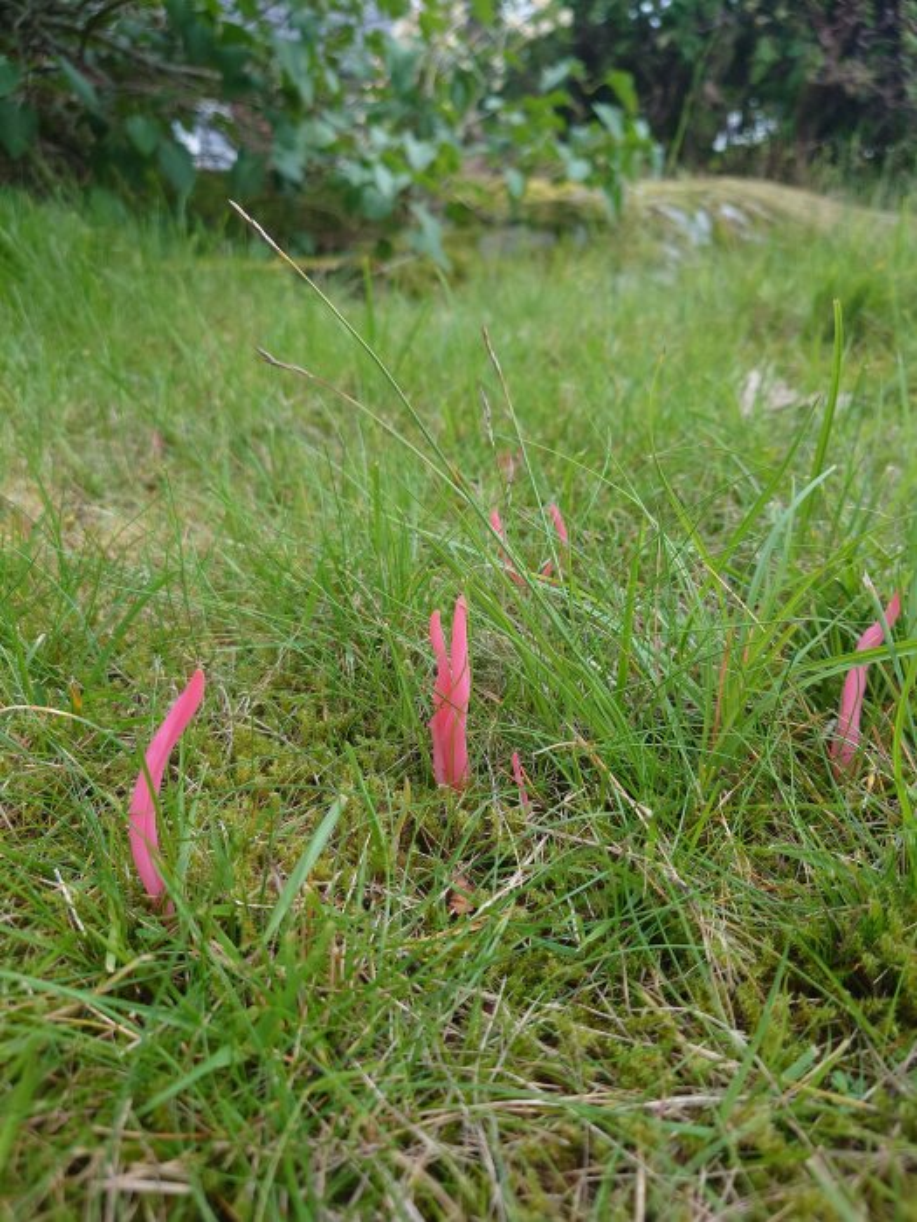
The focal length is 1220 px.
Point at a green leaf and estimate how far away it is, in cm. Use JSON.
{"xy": [304, 866], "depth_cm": 29.7}
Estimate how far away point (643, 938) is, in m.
0.31
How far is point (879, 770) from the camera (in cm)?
35.8
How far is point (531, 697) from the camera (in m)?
0.38
